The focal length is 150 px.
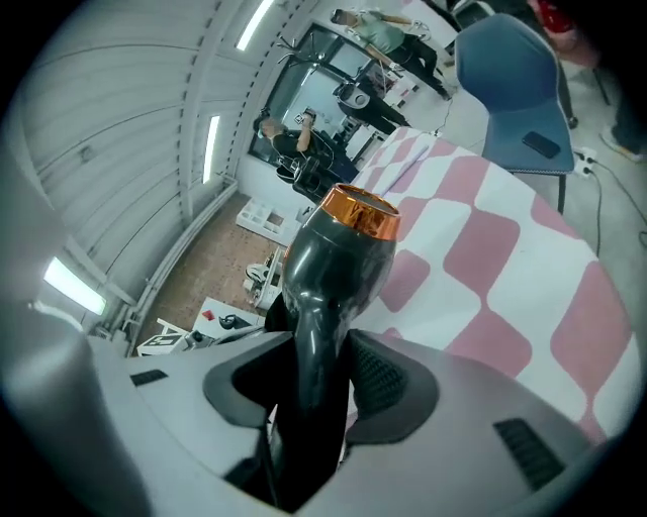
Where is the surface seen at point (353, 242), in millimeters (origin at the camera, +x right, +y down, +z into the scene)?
(19, -9, 93)

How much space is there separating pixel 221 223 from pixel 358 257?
4213 millimetres

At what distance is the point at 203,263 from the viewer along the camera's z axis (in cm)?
273.5

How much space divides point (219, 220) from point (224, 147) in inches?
69.99

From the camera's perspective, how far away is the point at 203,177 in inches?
84.00

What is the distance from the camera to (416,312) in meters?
0.163

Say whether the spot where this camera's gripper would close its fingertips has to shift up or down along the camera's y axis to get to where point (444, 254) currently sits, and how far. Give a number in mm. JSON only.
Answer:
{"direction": "up", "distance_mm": 55}

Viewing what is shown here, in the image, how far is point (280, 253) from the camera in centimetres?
321.8

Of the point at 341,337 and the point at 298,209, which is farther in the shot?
the point at 298,209

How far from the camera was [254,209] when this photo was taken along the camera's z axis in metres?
3.799

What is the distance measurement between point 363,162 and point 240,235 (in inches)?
129.70

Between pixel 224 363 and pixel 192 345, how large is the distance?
208 millimetres

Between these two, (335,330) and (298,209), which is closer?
(335,330)

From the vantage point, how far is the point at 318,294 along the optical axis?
96 mm

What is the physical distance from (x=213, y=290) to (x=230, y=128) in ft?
11.551

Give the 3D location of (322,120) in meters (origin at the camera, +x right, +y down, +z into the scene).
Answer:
(0.022, -2.955, 2.667)

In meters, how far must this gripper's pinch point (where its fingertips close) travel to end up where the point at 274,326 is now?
0.116

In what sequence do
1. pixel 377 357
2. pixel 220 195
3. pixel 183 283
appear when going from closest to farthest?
pixel 377 357
pixel 183 283
pixel 220 195

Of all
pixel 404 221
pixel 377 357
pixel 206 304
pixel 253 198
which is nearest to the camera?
pixel 377 357

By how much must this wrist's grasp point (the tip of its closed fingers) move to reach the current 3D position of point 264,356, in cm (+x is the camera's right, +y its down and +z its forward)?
(-2.1, -0.4, -4.2)

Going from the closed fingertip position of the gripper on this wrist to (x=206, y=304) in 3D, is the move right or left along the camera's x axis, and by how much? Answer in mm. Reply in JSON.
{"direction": "left", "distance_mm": 1707}

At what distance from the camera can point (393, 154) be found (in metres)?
0.346

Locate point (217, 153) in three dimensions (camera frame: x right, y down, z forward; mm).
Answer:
(-2342, -2322, 2665)

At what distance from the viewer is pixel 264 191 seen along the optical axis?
3986 millimetres

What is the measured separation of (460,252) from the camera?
13.9 cm

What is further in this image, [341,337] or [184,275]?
[184,275]

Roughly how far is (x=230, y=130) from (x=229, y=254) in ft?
9.401
